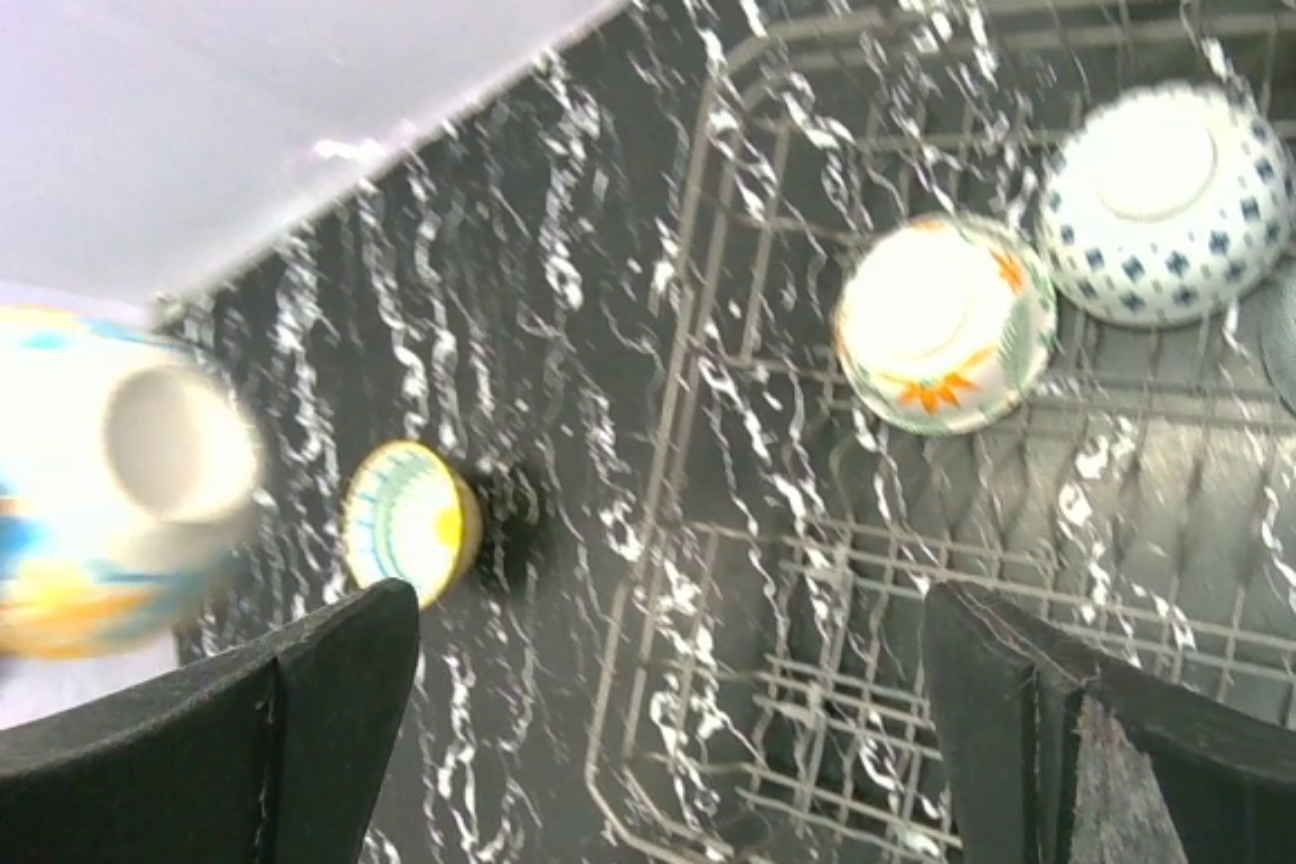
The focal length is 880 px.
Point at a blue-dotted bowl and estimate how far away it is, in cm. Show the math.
Location: (1171, 198)
Edge pixels: (1084, 127), (1247, 290)
Size in pixels = sqrt((1247 - 1084)**2 + (290 - 127)**2) = 231 px
Physical size ~ 10.7 cm
Distance from the camera = focal length * physical size / size in pixels = 880 * 10.7 / 231 = 40.8 cm
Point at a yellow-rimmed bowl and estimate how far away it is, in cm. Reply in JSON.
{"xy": [410, 511], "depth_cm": 68.7}
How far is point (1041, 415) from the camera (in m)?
0.472
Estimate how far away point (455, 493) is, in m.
0.620
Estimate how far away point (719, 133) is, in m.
0.588
